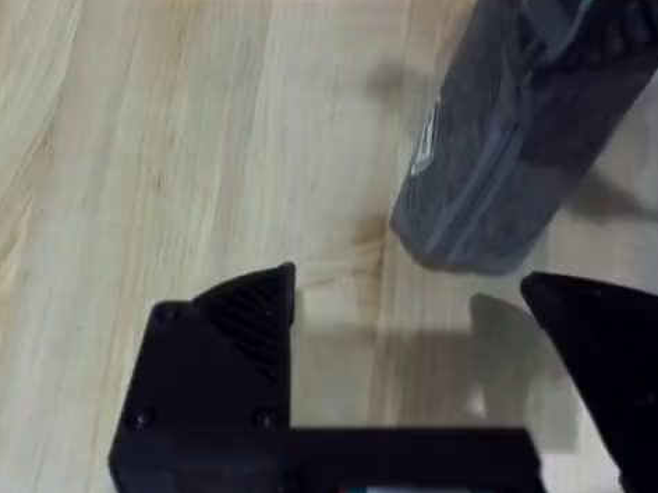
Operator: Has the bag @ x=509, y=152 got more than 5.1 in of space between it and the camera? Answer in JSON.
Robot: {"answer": true}
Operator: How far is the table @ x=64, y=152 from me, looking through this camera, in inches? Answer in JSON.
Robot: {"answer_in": 12.9}
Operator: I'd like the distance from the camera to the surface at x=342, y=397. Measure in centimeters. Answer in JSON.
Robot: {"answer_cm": 28.4}
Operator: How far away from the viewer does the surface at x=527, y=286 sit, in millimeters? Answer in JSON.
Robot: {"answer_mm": 198}
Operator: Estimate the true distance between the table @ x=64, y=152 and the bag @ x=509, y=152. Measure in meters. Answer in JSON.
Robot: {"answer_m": 0.277}
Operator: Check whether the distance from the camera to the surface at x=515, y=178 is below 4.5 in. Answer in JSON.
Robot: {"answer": false}
